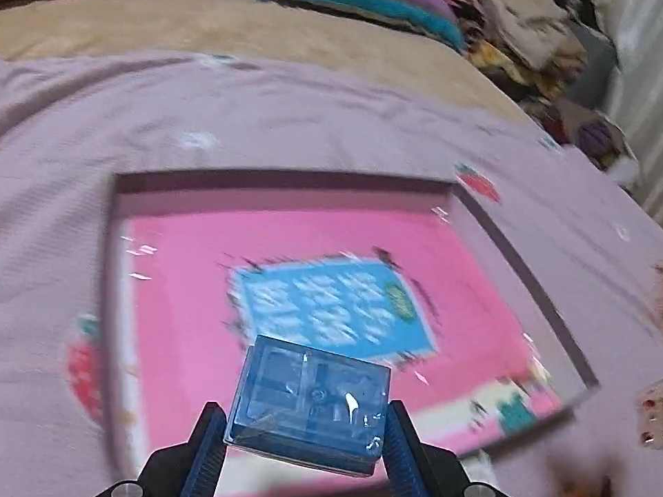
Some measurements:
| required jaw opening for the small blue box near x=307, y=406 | 4 cm |
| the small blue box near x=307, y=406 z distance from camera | 11 cm |
